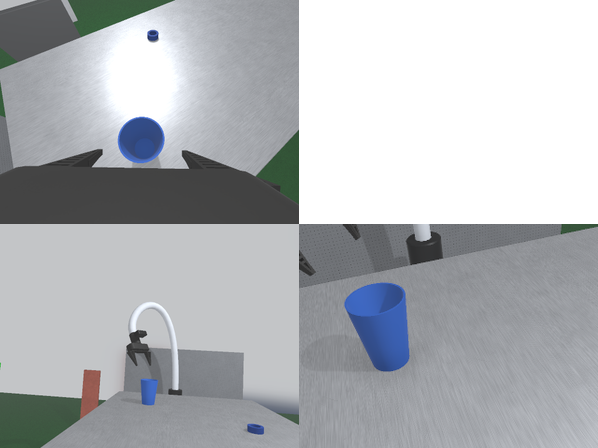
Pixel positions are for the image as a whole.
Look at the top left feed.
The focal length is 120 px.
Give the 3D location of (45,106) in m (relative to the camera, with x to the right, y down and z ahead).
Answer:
(-0.342, -0.016, 0.376)

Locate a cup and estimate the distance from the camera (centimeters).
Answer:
(141, 140), 31.7 centimeters

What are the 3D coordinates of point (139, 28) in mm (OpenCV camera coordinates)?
(-48, -399, 564)

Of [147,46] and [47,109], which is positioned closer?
[47,109]

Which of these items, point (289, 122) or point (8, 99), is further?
point (8, 99)

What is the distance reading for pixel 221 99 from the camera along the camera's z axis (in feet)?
1.231

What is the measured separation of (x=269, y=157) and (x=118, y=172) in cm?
41.2

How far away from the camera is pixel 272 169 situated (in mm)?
1104

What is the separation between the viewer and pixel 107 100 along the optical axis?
15.07 inches

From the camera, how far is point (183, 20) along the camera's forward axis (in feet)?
1.936

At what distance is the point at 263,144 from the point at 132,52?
1.741 ft

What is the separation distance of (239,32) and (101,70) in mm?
630

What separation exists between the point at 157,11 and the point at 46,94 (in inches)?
26.43

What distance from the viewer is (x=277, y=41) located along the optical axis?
499 mm

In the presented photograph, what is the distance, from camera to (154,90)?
397mm

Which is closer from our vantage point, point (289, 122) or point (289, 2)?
point (289, 122)

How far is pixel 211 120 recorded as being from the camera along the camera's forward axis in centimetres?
34.4

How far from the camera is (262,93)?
1.260 feet
